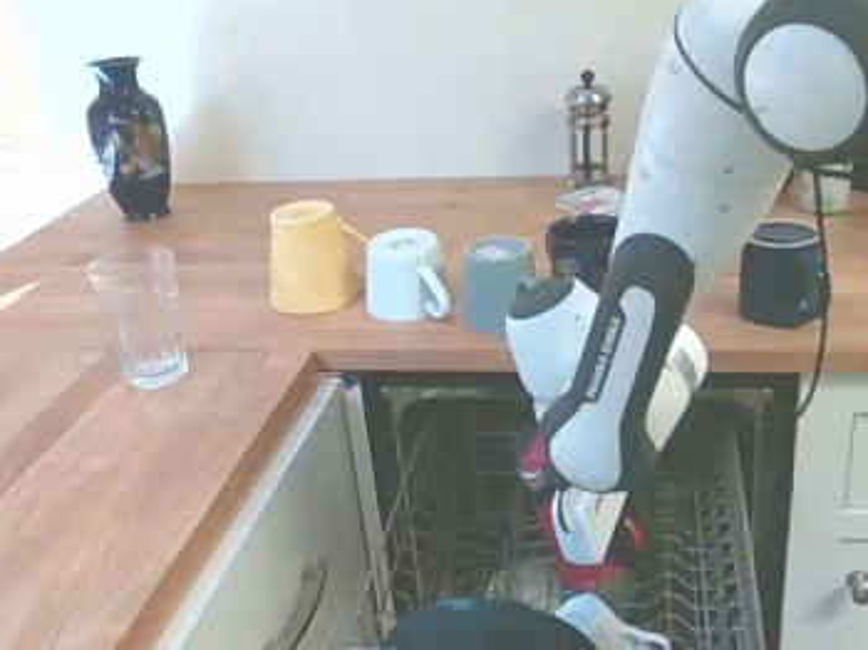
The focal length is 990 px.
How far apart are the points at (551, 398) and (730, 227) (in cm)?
27.5
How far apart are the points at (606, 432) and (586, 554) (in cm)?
19.4
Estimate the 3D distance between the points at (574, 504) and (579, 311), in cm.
18.4
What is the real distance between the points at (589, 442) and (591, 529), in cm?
16.4
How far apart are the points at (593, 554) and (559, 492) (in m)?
0.074
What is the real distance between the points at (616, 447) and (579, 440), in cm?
3.2
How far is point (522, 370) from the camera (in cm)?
90.4
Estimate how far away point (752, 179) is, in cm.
68.9
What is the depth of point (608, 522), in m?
0.960
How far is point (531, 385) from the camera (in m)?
0.907
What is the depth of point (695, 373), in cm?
85.2
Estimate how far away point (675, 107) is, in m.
0.706
